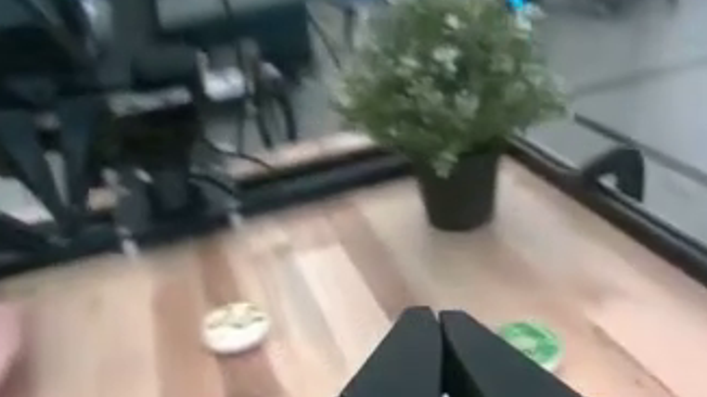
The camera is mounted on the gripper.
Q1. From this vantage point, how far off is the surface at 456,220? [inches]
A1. about 25.3 in

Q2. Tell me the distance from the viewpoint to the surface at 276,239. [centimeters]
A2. about 68.5 cm

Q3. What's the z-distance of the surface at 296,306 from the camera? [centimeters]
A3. about 57.2 cm

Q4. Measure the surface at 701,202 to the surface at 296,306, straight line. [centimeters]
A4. about 237.1 cm

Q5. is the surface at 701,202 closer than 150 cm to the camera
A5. no

